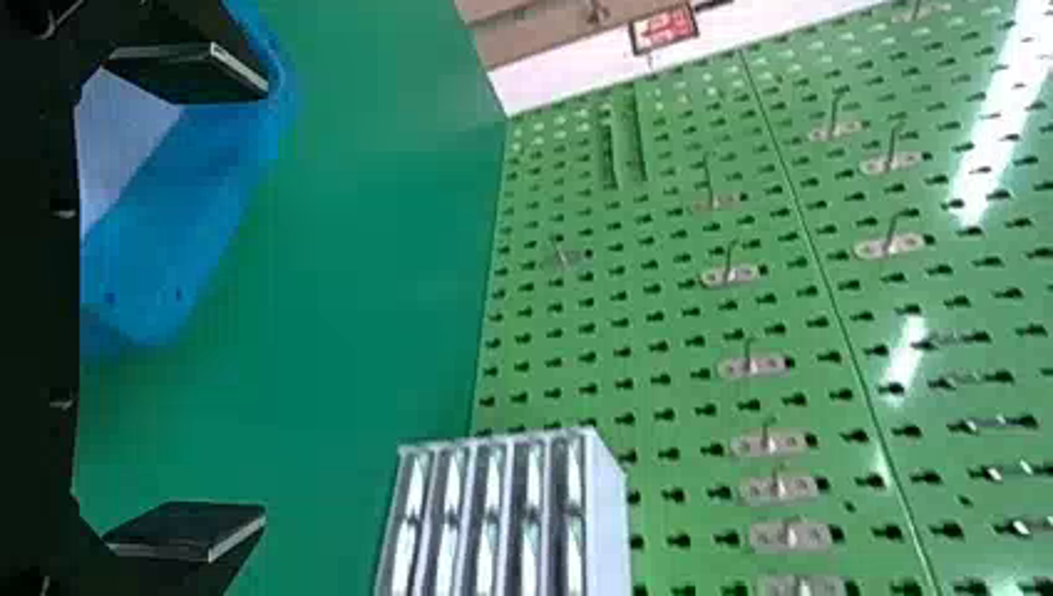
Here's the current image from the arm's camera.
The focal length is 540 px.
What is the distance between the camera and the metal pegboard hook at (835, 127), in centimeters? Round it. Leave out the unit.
84

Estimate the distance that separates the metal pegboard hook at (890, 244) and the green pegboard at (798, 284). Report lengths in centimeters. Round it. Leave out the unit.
13

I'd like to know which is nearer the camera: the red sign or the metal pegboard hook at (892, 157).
metal pegboard hook

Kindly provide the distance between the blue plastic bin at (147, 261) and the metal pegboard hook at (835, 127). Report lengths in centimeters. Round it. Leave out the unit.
92

